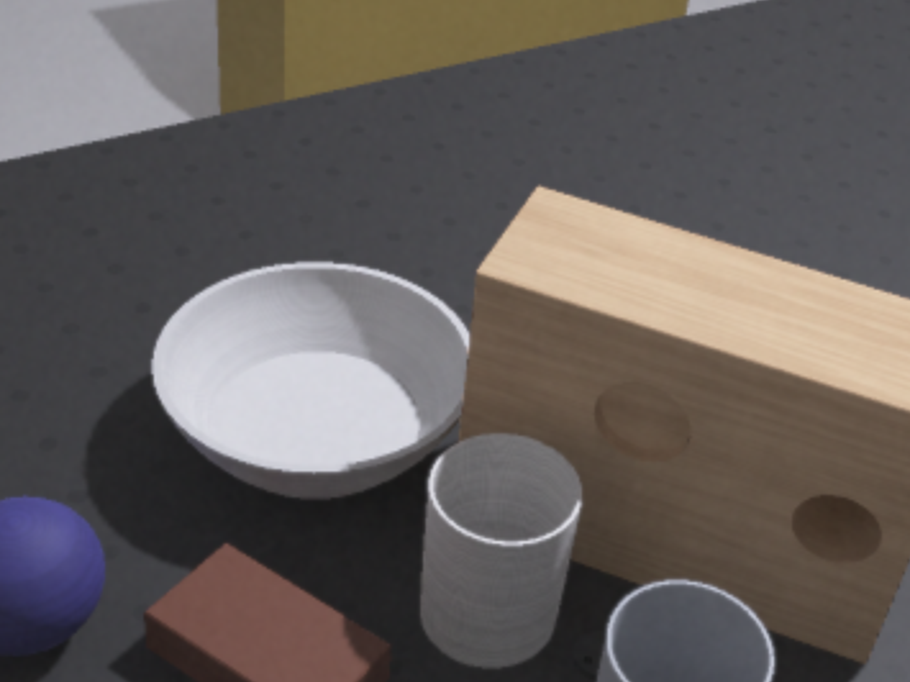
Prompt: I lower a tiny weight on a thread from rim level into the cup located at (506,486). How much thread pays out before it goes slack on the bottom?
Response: 6 centimeters

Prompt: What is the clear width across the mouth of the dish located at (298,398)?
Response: 13 centimeters

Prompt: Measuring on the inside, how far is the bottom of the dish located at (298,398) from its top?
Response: 4 centimeters

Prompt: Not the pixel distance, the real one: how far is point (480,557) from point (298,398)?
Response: 17 centimeters

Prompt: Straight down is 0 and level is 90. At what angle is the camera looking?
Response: 50 degrees

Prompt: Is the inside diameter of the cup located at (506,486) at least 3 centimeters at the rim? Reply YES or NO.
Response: YES

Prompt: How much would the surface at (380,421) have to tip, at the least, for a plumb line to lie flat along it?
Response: 90 degrees

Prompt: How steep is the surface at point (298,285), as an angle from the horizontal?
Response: 68 degrees

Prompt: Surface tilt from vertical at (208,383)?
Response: 37 degrees

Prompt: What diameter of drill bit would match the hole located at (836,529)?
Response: 3 centimeters

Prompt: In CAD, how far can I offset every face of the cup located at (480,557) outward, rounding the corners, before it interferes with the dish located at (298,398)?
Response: 3 centimeters

